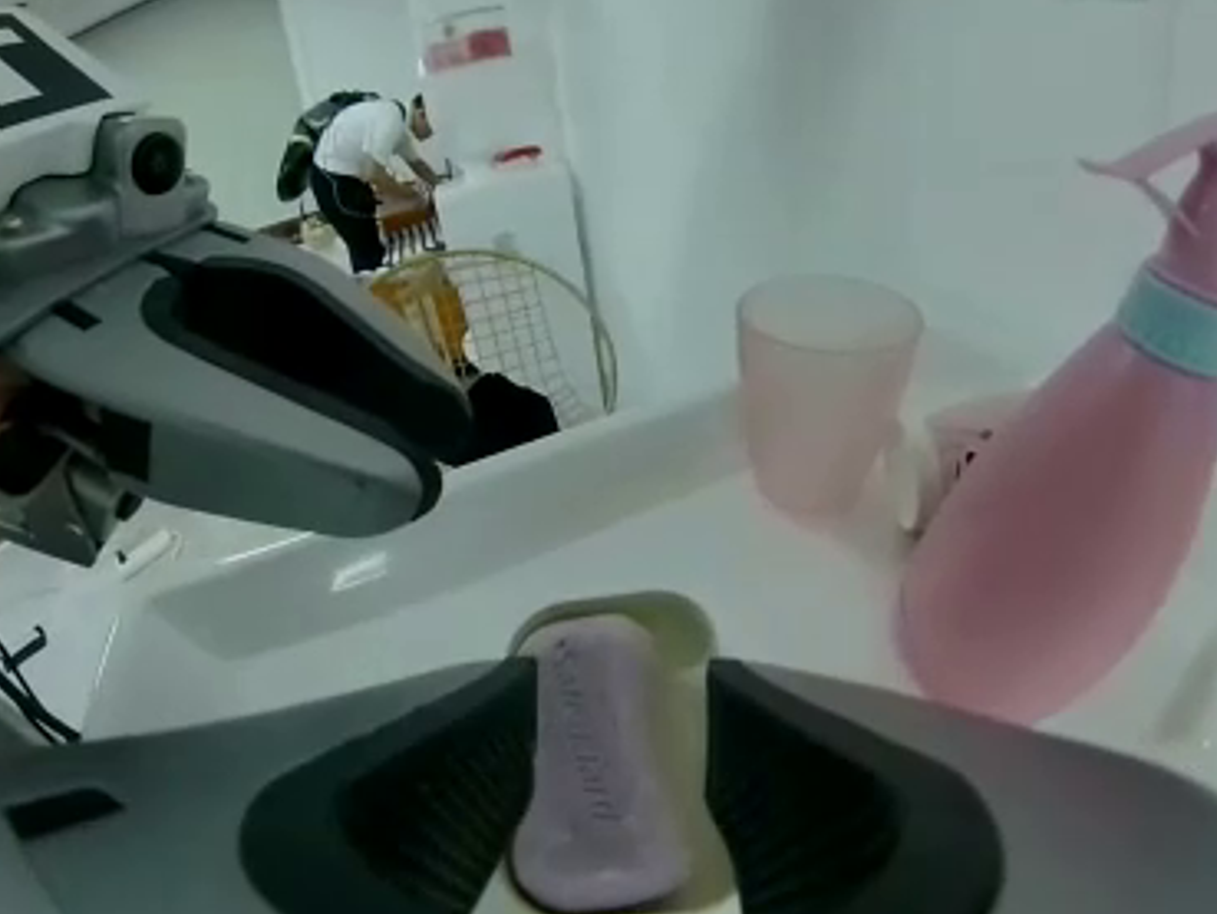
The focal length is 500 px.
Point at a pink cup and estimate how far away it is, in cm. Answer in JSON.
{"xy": [803, 404], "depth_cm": 18.9}
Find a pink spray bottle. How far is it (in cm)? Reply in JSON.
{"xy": [1053, 552], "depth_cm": 10.3}
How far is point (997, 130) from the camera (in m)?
0.217
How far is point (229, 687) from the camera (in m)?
0.181
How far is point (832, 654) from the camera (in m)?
0.175
